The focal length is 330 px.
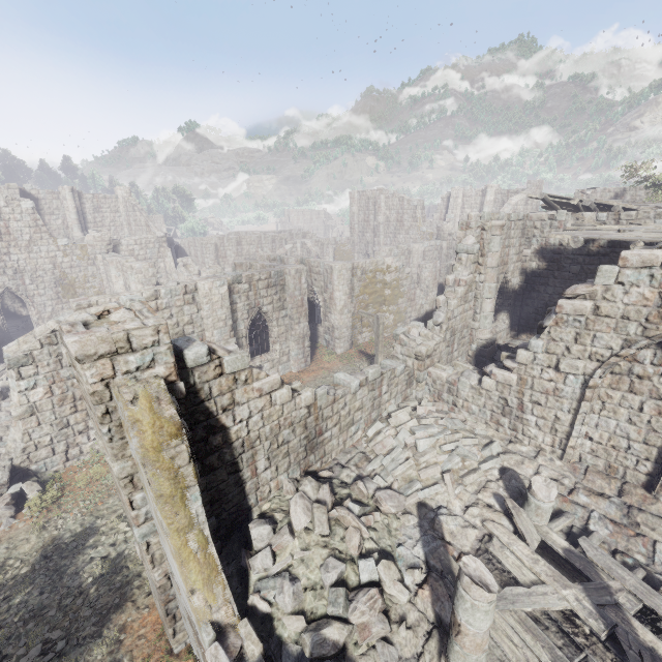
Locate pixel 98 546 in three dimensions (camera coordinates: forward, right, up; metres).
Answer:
(9.74, -6.83, -6.35)

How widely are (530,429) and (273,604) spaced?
8.60 meters

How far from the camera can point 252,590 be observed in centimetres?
654

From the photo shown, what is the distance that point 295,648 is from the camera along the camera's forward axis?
5.77 metres

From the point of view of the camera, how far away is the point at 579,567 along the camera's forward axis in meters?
6.70

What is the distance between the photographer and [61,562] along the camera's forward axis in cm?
934

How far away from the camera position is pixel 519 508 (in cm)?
788

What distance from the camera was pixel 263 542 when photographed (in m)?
7.18

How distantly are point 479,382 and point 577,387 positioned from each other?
2.81 meters

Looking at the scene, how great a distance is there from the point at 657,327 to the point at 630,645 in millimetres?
6351

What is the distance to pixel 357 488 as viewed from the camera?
28.0ft

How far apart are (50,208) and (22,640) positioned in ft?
125

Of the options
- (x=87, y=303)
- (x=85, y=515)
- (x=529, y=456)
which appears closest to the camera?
(x=529, y=456)

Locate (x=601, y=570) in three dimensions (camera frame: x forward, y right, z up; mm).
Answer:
(6621, 5411, -4790)

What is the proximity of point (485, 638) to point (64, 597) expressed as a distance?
9.99 metres

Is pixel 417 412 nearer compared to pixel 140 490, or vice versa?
pixel 140 490

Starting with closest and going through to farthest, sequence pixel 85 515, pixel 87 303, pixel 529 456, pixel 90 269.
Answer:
pixel 529 456
pixel 85 515
pixel 87 303
pixel 90 269

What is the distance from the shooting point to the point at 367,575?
644cm

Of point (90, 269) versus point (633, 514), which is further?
point (90, 269)

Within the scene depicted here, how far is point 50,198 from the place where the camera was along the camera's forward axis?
32719mm

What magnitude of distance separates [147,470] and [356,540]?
4472 millimetres

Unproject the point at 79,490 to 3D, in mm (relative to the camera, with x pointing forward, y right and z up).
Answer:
(11883, -9042, -5737)

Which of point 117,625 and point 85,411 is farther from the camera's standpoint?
point 85,411
